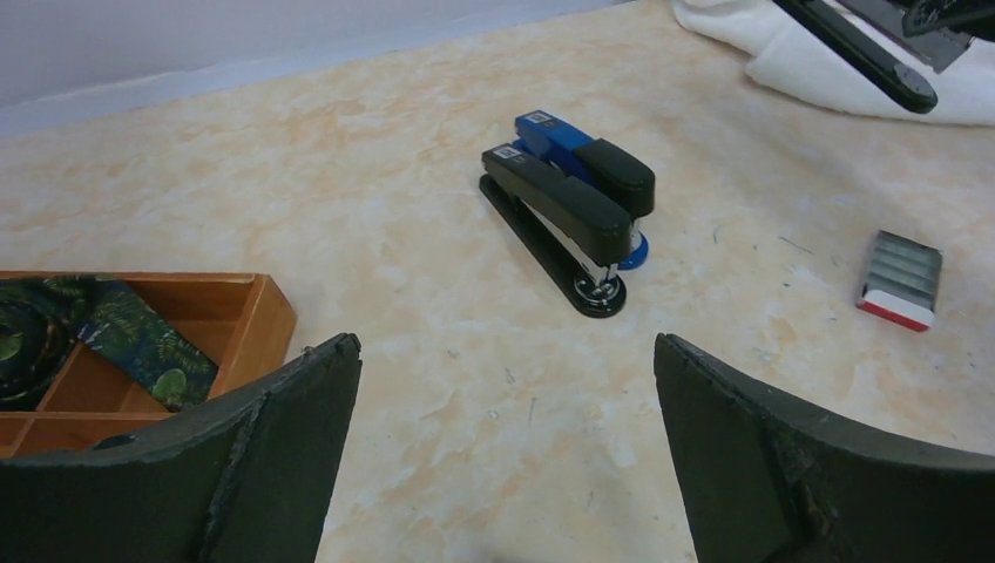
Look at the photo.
### Roughly how long would you say the black stapler at pixel <572, 225> is? Answer in cm. Return JSON.
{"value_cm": 13.6}

### Estimate depth: the black stapler at pixel <572, 225>. Answer in cm. Return JSON.
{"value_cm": 29.9}

### What's the distance from my viewpoint to the blue stapler at pixel <589, 158>? Answer in cm. Return JSON.
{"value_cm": 32.8}

